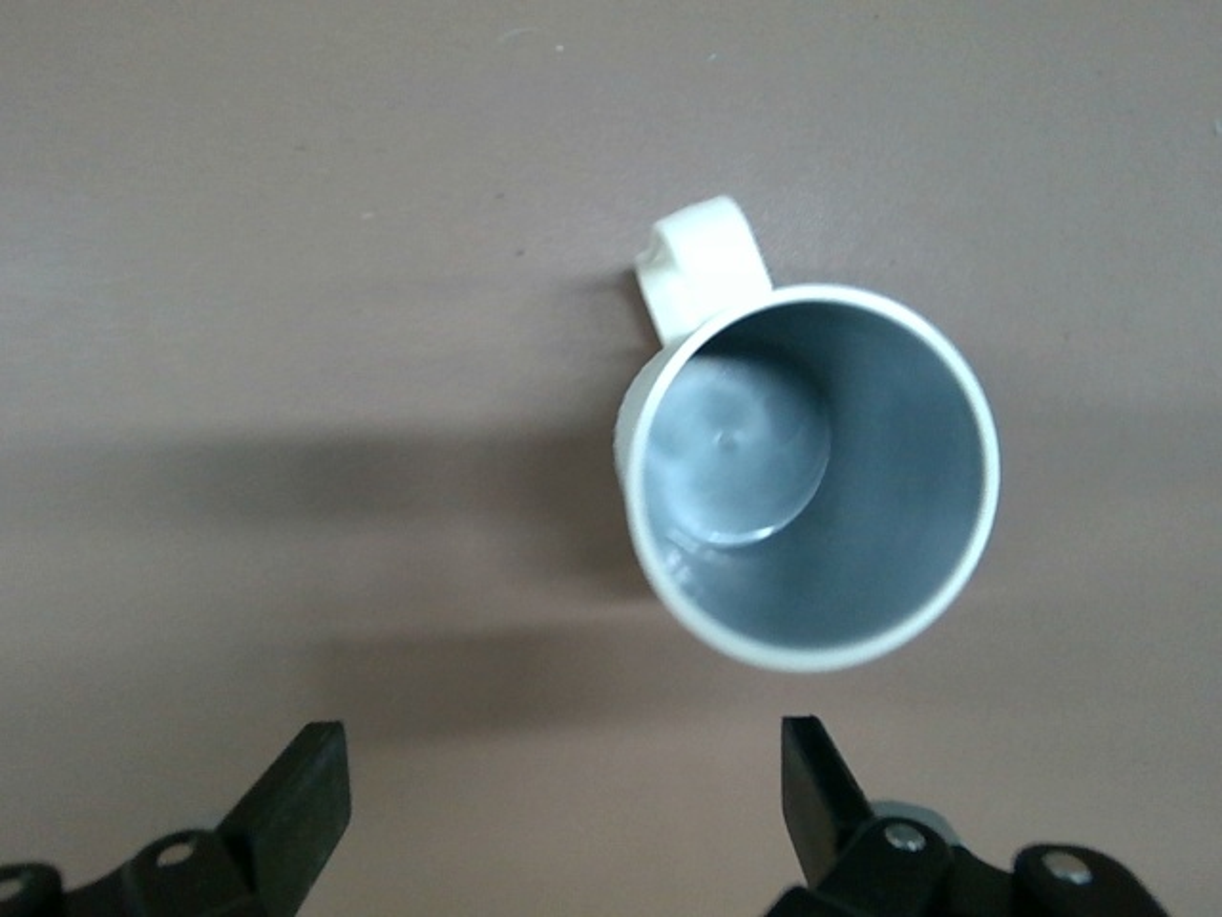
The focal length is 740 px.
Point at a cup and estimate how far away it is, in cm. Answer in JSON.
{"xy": [808, 463], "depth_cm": 23.2}
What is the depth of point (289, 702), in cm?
25.5
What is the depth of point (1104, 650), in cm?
27.0
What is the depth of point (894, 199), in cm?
24.6
